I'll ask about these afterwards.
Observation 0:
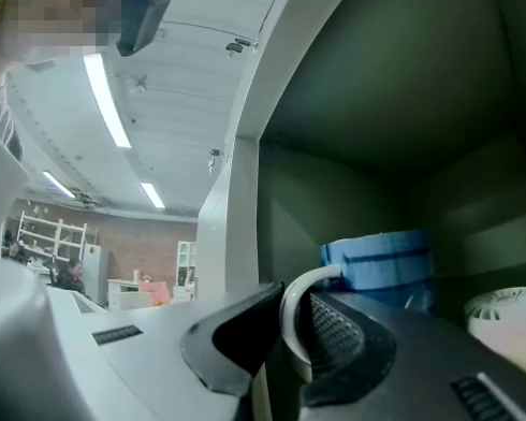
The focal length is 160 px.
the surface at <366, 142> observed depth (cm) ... 18.7
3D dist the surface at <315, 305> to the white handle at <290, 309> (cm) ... 1.6
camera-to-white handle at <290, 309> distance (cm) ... 9.3
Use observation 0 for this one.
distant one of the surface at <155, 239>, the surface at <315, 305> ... surface at <155, 239>
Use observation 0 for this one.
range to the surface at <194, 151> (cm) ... 244.2
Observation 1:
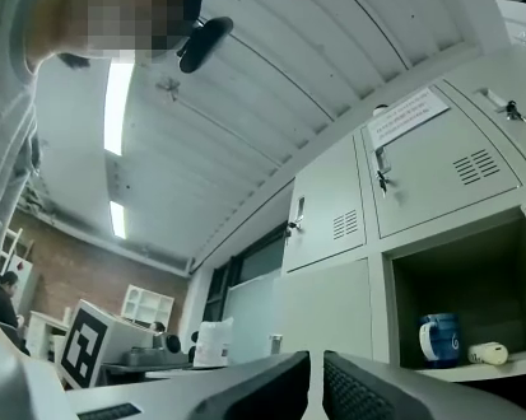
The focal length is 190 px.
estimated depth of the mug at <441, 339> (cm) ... 16.8
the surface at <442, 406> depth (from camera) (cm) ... 2.1
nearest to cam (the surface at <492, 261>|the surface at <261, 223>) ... surface at <492, 261>
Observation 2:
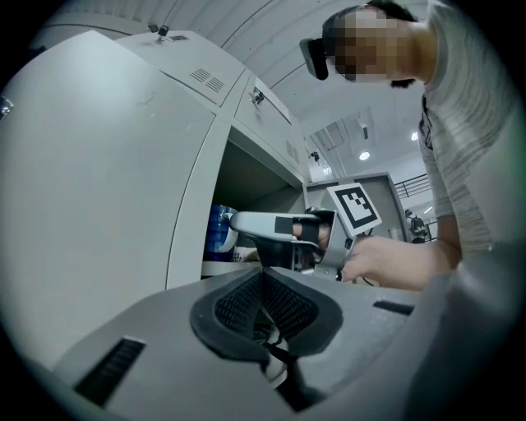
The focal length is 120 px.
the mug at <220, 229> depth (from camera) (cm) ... 18.8
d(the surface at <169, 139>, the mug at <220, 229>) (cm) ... 14.0
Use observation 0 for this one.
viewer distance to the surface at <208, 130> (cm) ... 204.2
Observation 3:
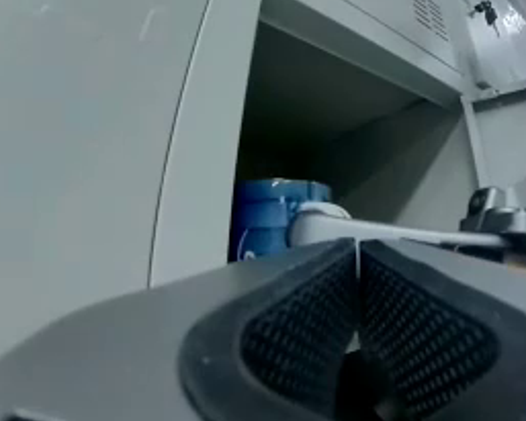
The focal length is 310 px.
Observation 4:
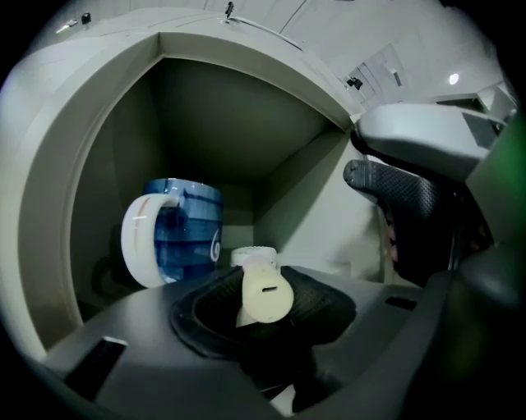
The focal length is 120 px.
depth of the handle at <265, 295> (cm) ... 6.9
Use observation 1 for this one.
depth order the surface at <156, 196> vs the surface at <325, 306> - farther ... surface at <156, 196>
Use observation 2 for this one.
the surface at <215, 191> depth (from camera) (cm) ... 43.5
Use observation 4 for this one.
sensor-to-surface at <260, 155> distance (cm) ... 28.0
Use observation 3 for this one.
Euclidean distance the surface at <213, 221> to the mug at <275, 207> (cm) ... 7.0
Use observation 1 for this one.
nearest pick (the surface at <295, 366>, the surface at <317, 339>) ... surface at <295, 366>
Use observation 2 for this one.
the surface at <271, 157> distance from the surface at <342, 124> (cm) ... 494.2
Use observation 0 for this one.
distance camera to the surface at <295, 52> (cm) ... 7.6
